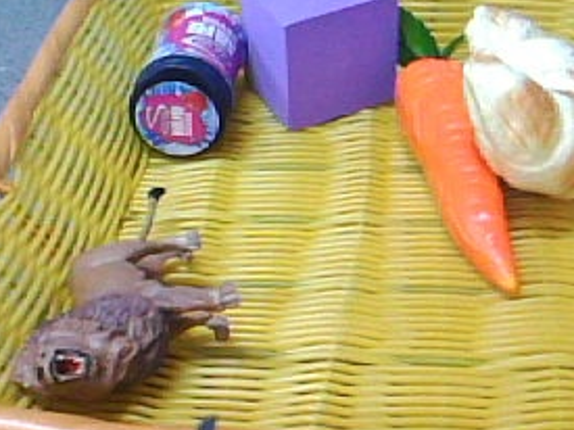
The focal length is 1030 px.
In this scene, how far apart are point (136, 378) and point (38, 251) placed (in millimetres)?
79

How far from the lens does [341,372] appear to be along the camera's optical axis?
369 mm

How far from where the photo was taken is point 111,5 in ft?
1.72

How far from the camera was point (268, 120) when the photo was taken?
526 mm

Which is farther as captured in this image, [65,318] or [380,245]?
[380,245]

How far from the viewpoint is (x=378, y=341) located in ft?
1.26

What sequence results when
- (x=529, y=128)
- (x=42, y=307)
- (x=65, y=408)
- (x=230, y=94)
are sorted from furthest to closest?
1. (x=230, y=94)
2. (x=529, y=128)
3. (x=42, y=307)
4. (x=65, y=408)

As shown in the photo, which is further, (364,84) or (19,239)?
(364,84)

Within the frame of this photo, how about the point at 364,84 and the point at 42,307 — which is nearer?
the point at 42,307

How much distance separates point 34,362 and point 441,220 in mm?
200

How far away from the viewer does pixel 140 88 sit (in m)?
0.48

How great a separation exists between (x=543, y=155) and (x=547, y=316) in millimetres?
67

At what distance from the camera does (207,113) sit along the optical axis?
477mm

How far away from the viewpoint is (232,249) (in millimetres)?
437

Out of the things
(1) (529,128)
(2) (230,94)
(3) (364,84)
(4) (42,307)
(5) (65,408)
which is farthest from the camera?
(3) (364,84)

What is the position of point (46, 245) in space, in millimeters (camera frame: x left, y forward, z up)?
(95, 399, -12)

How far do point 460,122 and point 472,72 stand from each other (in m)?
0.04

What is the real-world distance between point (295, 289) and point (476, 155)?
101mm

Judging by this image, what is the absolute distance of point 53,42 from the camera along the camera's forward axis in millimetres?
480

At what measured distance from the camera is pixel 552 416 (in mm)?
358

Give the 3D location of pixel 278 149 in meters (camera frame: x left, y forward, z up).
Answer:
(0.004, 0.506, 0.032)

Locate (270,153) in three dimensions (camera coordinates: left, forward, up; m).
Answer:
(0.008, 0.502, 0.030)

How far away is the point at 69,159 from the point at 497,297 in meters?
0.19
